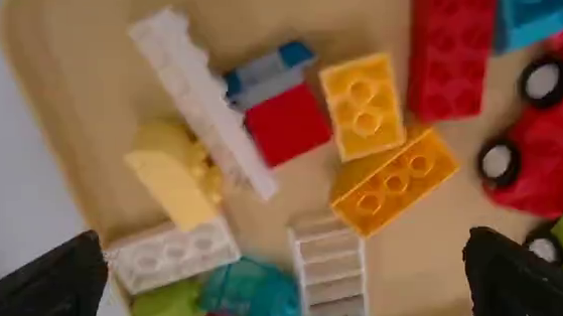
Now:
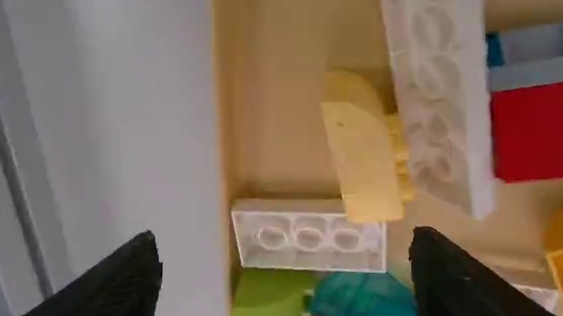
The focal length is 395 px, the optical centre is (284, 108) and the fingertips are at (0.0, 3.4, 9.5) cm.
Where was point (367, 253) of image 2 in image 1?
[226, 248]
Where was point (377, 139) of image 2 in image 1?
[172, 166]
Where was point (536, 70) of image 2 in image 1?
[265, 88]
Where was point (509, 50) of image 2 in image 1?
[246, 78]
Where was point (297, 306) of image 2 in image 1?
[189, 309]
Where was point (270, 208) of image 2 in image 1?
[139, 240]
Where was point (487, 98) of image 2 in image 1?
[241, 115]
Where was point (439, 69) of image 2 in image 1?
[198, 107]
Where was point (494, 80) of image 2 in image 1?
[241, 102]
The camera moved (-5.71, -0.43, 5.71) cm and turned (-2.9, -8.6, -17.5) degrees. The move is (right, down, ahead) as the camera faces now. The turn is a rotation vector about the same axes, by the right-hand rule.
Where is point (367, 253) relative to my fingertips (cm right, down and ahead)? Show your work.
In image 1: (226, 248)
Lens distortion: small
With the camera's turn undone = (226, 248) rotated by (2.9, 8.6, 17.5) degrees = (250, 210)
Parallax in x = 250 - 367 = -117 px
Pixels from centre = 250 - 284 = -34 px
Depth = (focal length · move right - pixels from centre · move ahead) / parallax = (395 · (-5.71) - (-34) · 5.71) / (-117) = (-2255.45 - (-194.14)) / (-117) = -2061.31 / (-117) = 17.6 cm
Right of the camera = (x - centre x) · depth / focal length = (367 - 284) · 17.6 / 395 = 3.7 cm
Down from the camera = (y - centre y) · depth / focal length = (253 - 108) · 17.6 / 395 = 6.5 cm
From the fingertips = (right, down, depth) - fingertips = (3.7, 6.5, 17.6) - (0.0, 3.4, 9.5) = (3.7, 3.1, 8.1) cm
If I closed now, would that point be between the fingertips? no
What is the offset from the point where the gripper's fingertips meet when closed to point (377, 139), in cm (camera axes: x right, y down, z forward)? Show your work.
In image 1: (172, 166)
Lens distortion: small
With the camera's turn undone = (172, 166) rotated by (2.9, 8.6, 17.5) degrees = (225, 118)
Parallax in x = 225 - 377 = -152 px
Pixels from centre = 225 - 284 = -59 px
Depth = (focal length · move right - pixels from centre · move ahead) / parallax = (395 · (-5.71) - (-59) · 5.71) / (-152) = (-2255.45 - (-336.89)) / (-152) = -1918.56 / (-152) = 12.6 cm
Right of the camera = (x - centre x) · depth / focal length = (377 - 284) · 12.6 / 395 = 3.0 cm
Down from the camera = (y - centre y) · depth / focal length = (139 - 108) · 12.6 / 395 = 1.0 cm
From the fingertips = (right, down, depth) - fingertips = (3.0, 1.0, 12.6) - (0.0, 3.4, 9.5) = (3.0, -2.4, 3.1) cm
If I closed now, would that point be between the fingertips? no
